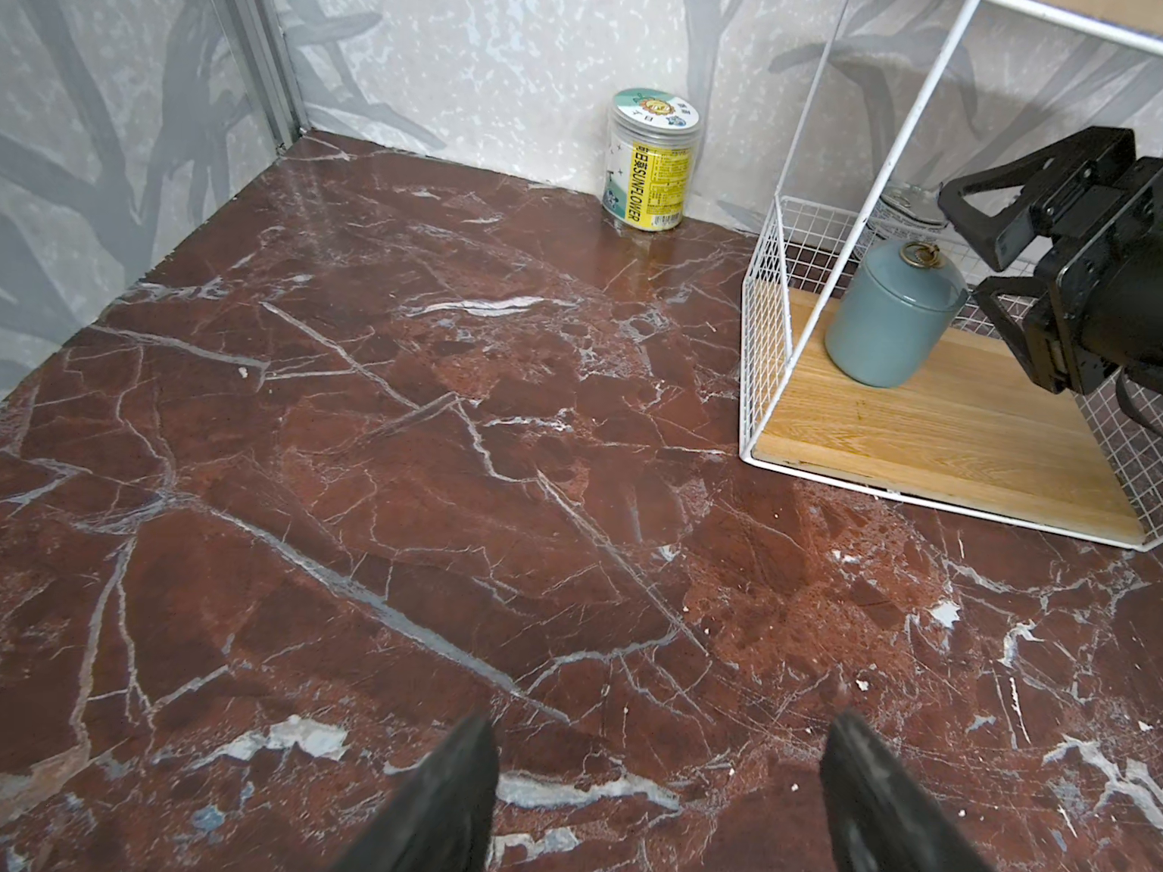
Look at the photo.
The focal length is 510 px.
Question: Reading the picture as a north-up map, is the small blue canister at (906, 294) further north than the white jar at (654, 137)?
Answer: No

Question: Which of the small blue canister at (906, 294) or the white jar at (654, 137) could be slid right, as the camera sees it, without getting any closer to the other?
Answer: The small blue canister

Question: In Hebrew reading order, which of the small blue canister at (906, 294) or the white jar at (654, 137) would be read first?
Answer: The small blue canister

